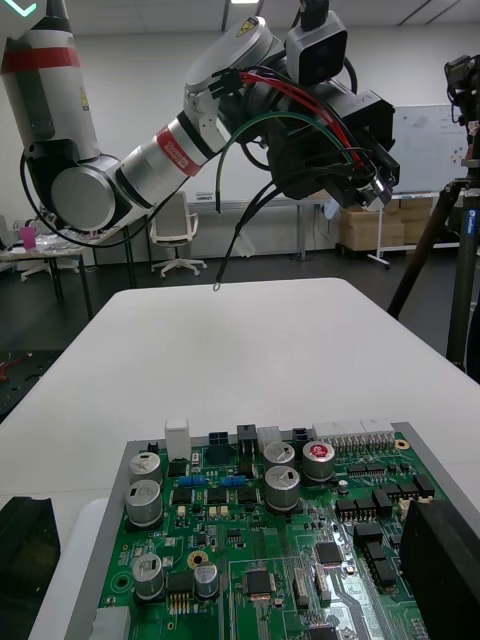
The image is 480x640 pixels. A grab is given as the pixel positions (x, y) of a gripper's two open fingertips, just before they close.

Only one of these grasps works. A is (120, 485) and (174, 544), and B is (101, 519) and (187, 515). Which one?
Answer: B

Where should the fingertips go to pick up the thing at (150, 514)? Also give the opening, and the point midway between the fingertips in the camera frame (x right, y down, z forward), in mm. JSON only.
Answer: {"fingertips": [[95, 508], [198, 508]], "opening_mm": 54, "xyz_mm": [-45, 97, 202]}

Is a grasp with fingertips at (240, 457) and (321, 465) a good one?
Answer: No

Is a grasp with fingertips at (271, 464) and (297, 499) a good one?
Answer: No

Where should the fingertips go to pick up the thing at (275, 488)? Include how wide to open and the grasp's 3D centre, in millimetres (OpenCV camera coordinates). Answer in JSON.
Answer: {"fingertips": [[261, 450], [310, 519]], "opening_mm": 56, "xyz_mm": [27, 88, 216]}

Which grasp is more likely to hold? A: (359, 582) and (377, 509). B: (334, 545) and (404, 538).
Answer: B

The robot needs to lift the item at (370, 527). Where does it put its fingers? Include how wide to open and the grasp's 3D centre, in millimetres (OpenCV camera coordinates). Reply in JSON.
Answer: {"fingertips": [[322, 536], [418, 549]], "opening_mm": 42, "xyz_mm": [62, 102, 180]}

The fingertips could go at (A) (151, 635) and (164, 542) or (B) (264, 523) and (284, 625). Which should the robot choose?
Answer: A

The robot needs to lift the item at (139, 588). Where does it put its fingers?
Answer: [[172, 625], [181, 548]]

